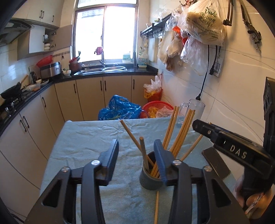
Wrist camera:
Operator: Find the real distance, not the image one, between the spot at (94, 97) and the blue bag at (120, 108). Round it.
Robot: about 0.68 m
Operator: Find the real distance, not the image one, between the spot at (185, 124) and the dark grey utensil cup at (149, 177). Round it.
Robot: about 0.14 m
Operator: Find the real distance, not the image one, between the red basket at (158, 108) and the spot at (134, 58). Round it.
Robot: about 1.07 m
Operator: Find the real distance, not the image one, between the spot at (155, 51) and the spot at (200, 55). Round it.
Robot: about 0.91 m
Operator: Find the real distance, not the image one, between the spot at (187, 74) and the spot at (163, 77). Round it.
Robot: about 0.45 m
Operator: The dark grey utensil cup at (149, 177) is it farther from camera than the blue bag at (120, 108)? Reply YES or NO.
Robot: NO
